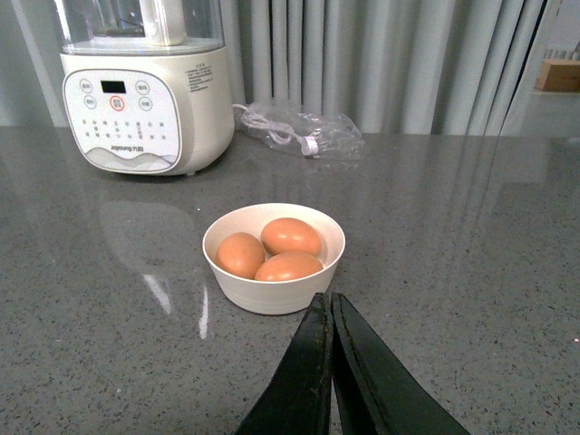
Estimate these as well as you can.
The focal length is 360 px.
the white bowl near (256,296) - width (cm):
11
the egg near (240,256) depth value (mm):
296
